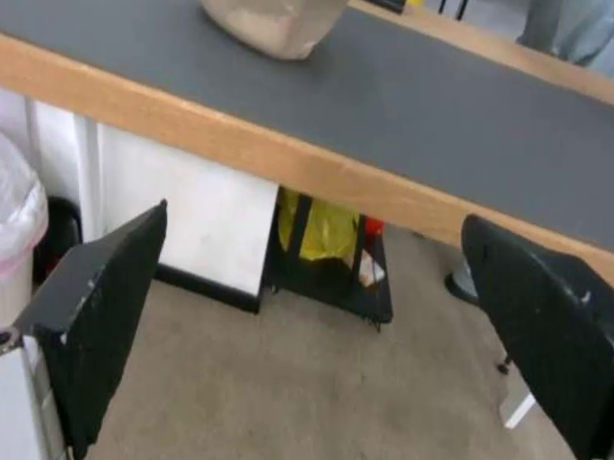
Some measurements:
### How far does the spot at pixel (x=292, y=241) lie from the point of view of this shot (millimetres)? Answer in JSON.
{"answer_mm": 1277}

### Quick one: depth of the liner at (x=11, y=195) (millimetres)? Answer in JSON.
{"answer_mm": 770}

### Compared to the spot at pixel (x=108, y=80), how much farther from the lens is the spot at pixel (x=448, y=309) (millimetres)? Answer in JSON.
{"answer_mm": 1291}

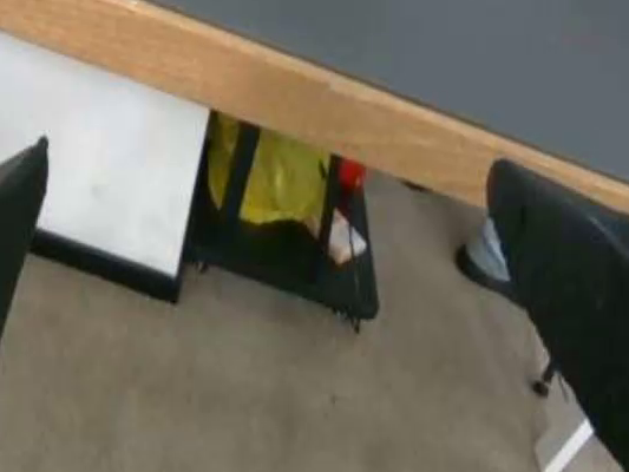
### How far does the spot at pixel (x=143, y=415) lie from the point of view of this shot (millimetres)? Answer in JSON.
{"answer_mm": 1021}

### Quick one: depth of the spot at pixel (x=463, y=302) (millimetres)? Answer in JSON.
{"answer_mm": 1562}

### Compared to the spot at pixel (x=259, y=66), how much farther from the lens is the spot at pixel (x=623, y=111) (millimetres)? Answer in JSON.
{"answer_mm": 85}

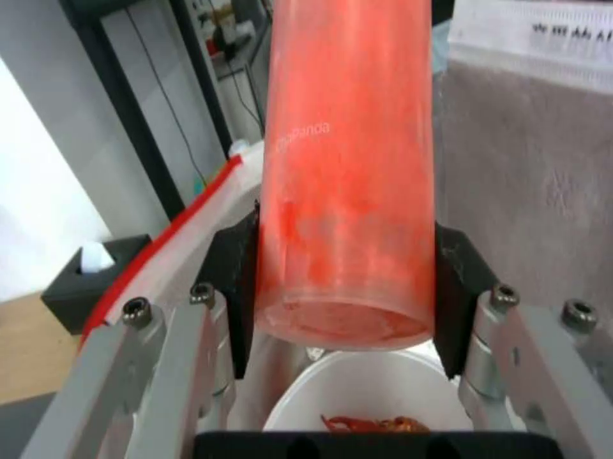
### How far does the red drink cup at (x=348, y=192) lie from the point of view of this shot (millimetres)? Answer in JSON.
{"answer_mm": 90}

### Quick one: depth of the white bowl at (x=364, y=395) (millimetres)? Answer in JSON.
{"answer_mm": 360}

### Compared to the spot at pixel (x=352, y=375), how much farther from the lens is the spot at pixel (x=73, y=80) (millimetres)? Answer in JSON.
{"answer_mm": 349}

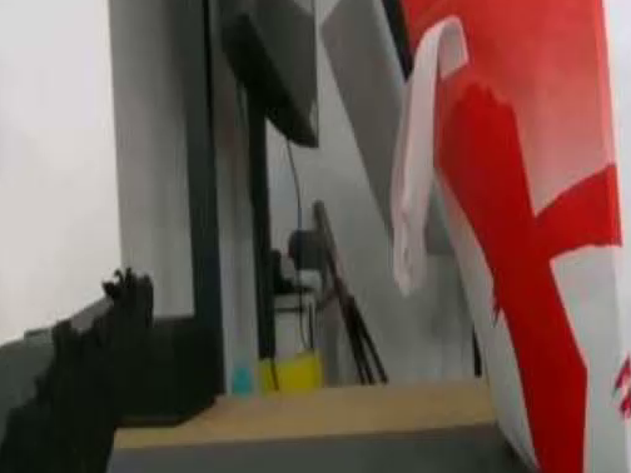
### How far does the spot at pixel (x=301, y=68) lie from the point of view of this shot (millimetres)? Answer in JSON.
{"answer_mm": 1319}

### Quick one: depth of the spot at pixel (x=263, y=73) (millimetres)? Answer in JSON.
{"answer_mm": 1036}

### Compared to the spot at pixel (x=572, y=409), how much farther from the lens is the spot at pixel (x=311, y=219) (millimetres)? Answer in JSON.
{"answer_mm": 2760}

